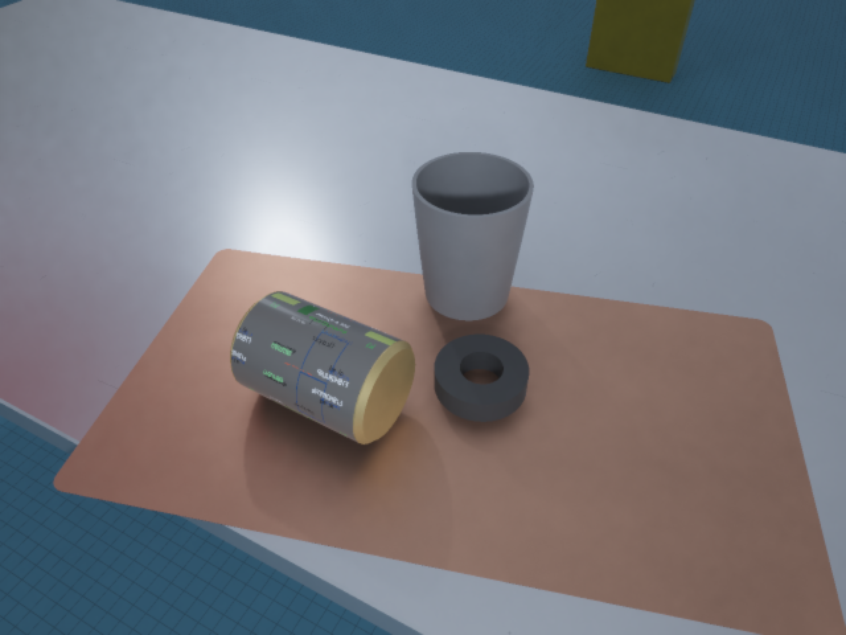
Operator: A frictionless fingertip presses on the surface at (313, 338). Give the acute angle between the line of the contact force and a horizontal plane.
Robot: 77°
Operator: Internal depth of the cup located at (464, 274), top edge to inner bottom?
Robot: 107 mm
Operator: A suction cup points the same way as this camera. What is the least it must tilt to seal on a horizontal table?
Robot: 47°
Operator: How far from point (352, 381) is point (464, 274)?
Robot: 142 mm
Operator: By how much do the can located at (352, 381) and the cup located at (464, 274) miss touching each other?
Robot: 79 mm
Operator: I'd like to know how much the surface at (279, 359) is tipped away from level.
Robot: 48°
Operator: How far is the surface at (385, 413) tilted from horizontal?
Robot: 90°
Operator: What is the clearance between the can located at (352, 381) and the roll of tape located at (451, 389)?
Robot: 17 mm
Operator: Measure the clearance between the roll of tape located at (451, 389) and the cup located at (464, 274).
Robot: 33 mm
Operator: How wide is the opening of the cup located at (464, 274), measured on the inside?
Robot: 85 mm
